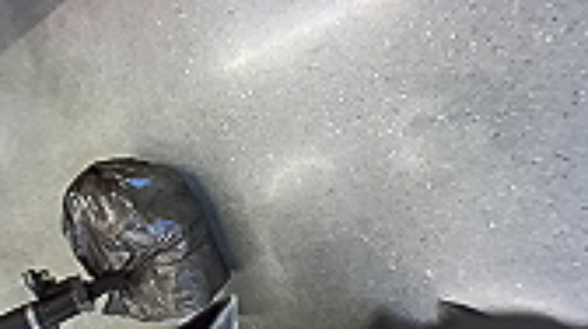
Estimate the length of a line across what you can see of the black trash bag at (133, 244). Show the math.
Actual size ≈ 25.2 cm
Endpoints: (87, 269), (202, 209)
Size in pixels = √((202 - 87)² + (269 - 209)²) = 130 px
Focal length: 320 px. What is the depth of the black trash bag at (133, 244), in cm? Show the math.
Depth = focal length × actual size / size in pixels = 320 × 25.2 / 130 = 62.0 cm
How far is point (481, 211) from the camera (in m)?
0.465
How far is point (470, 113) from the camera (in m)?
0.451
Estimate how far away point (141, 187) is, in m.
0.610
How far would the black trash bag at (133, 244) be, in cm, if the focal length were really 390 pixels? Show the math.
Depth = focal length × actual size / size in pixels = 390 × 25.2 / 130 = 75.6 cm
